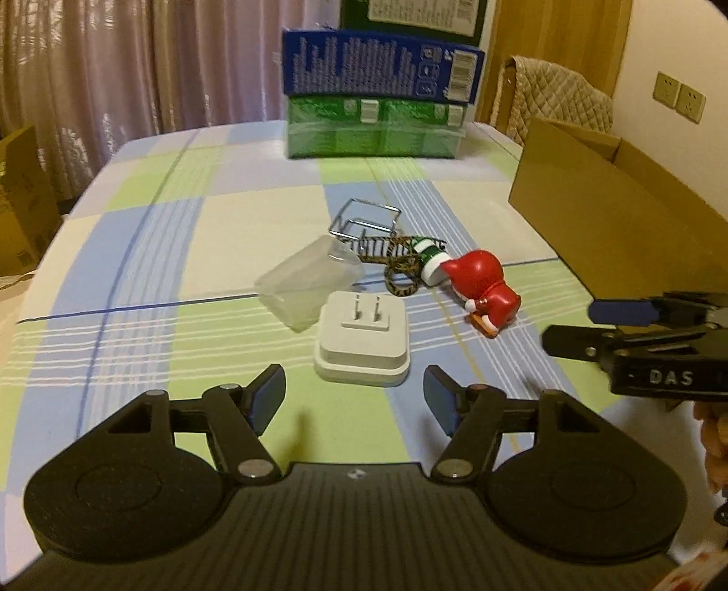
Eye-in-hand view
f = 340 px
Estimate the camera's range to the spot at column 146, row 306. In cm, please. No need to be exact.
Approximately 25 cm
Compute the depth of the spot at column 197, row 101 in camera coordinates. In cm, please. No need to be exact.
Approximately 112 cm
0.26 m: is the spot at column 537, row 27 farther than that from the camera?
Yep
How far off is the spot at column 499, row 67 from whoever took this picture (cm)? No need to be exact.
Approximately 59 cm
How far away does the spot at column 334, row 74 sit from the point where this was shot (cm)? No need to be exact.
Approximately 38 cm
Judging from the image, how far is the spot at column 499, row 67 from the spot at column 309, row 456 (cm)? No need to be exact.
Approximately 79 cm
